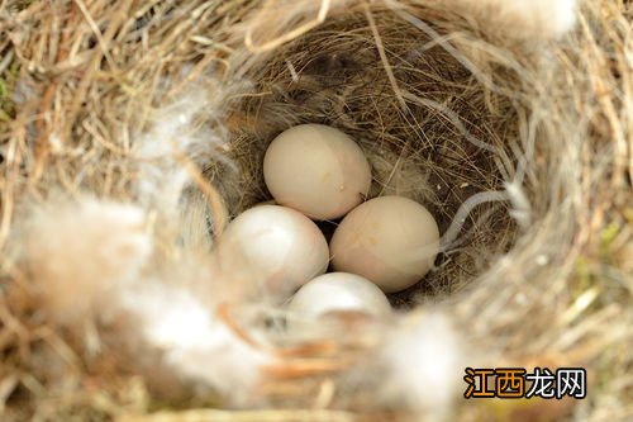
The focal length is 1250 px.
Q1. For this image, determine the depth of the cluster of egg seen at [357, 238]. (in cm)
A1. Maybe 20.1 cm.

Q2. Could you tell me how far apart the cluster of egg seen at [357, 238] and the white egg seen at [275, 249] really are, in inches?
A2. ~0.6 in

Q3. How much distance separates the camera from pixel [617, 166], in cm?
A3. Roughly 17.2 cm from the viewpoint.

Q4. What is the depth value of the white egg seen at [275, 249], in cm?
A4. The depth is 19.5 cm.

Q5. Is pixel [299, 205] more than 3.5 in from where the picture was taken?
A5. yes

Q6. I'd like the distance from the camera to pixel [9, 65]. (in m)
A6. I'd say 0.184 m.

